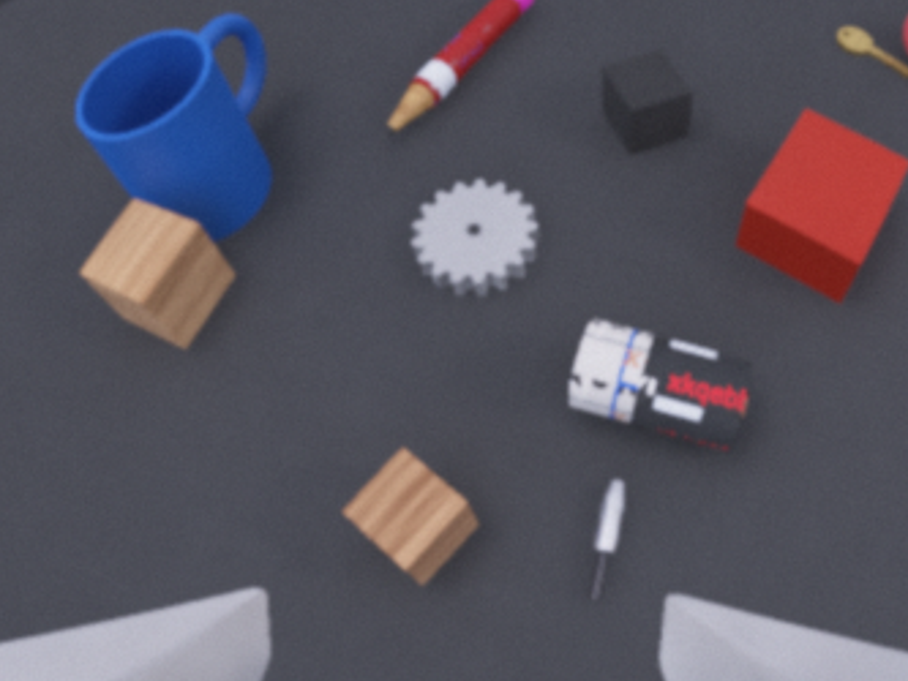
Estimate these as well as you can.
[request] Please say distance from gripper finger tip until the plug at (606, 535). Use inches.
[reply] Around 5.7 in, I'd say.
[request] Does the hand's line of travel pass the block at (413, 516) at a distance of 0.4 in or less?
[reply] no
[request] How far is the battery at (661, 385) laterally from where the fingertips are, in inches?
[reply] About 2.6 in to the right, I think.
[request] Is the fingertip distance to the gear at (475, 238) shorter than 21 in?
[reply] yes
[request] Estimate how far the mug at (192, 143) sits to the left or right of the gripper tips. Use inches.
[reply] Close to 4.5 in to the left.
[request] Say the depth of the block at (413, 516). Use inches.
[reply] The block at (413, 516) sits about 10.5 in away.
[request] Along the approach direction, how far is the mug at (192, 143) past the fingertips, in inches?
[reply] 7.3 in or so.
